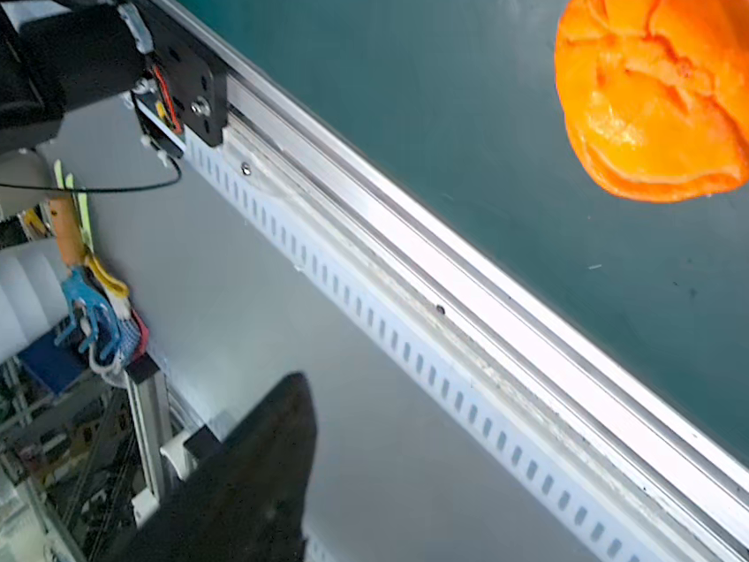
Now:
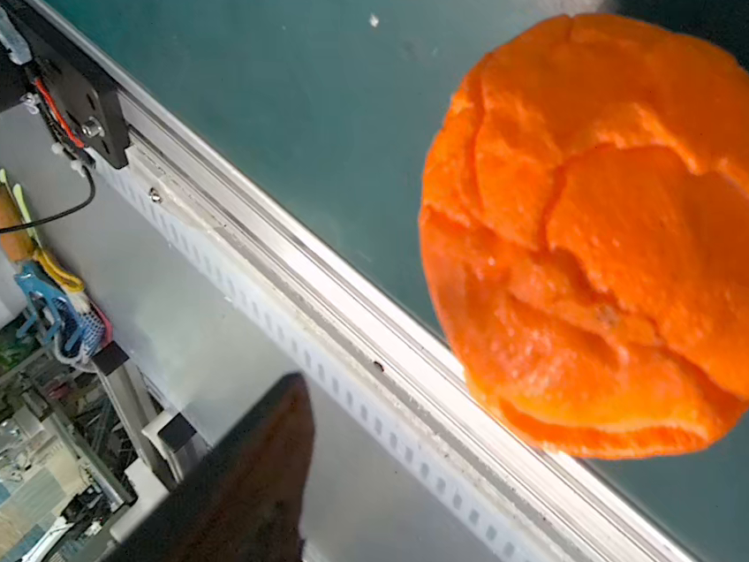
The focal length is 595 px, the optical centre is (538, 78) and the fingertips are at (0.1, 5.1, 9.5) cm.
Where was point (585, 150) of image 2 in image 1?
out of view
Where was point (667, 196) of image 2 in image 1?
[718, 5]
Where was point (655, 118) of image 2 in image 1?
out of view
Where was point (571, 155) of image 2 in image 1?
out of view
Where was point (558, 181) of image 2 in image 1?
out of view
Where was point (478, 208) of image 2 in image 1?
[606, 21]
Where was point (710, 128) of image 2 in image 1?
out of view
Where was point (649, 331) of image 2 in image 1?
[708, 83]
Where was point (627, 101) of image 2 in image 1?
out of view
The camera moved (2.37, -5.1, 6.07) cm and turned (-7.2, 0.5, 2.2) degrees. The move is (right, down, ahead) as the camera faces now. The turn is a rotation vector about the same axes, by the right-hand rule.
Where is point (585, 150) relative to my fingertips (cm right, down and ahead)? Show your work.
Match in image 1: out of view, so can't triangulate
Estimated depth ≈ 8.4 cm
Right of the camera = (x − centre x) × depth / focal length = (585 − 538) × 8.4 / 595 = 0.7 cm
Down from the camera = (y − centre y) × depth / focal length = (150 − 78) × 8.4 / 595 = 1.0 cm
From the fingertips = (right, down, depth) − fingertips = (0.7, 1.0, 8.4) − (0.1, 5.1, 9.5) = (0.6, -4.1, -1.1) cm
Between the fingers? no
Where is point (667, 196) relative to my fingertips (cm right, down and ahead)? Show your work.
Match in image 1: (718, 5)
Lens distortion: small
Without the rotation = (718, 5) rotated by (7.2, -0.5, -2.2) degrees = (712, -79)
Shift in y = -79 − 196 = -275 px
Pixels from centre = -79 − 78 = -157 px
Depth = (focal length × move down − pixels from centre × move ahead) / shift = (595 × (-5.1) − (-157) × 6.07) / (-275) = (-3034.5 − (-952.99)) / (-275) = -2081.51 / (-275) = 7.6 cm
Right of the camera = (x − centre x) × depth / focal length = (667 − 538) × 7.6 / 595 = 1.6 cm
Down from the camera = (y − centre y) × depth / focal length = (196 − 78) × 7.6 / 595 = 1.5 cm
From the fingertips = (right, down, depth) − fingertips = (1.6, 1.5, 7.6) − (0.1, 5.1, 9.5) = (1.5, -3.6, -1.9) cm
Between the fingers? no
